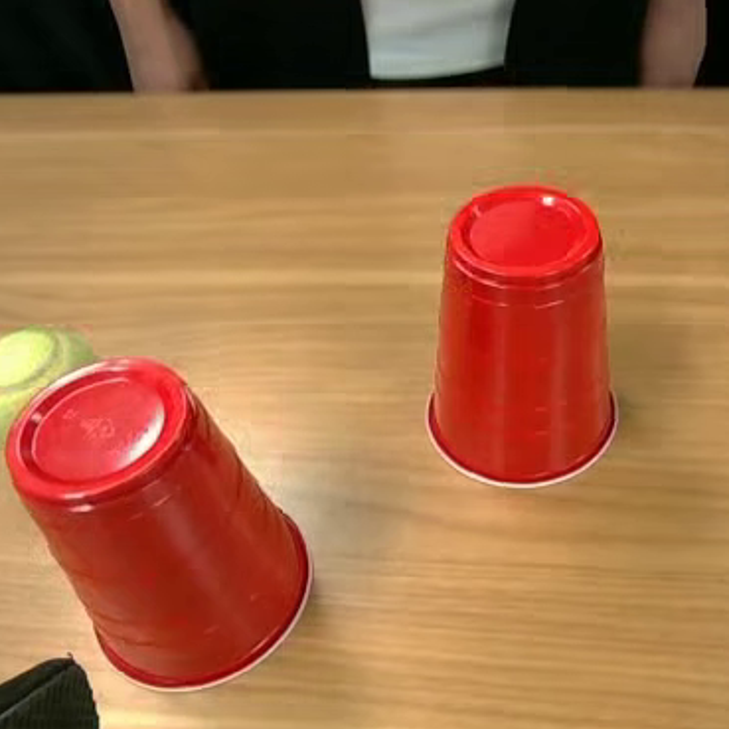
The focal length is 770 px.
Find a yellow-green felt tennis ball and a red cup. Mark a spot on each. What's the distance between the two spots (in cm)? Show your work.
Yellow-green felt tennis ball: at (30, 358), depth ≈ 35.3 cm
Red cup: at (184, 562), depth ≈ 27.0 cm
Gap across the image ≈ 12.9 cm
Depth gap = 35.3 - 27.0 = 8.3 cm
Distance = √(gap across the image² + depth gap²) = √(12.9² + 8.3²) = 15.3 cm
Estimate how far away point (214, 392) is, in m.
0.421
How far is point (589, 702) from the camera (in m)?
0.303
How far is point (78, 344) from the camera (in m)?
0.374
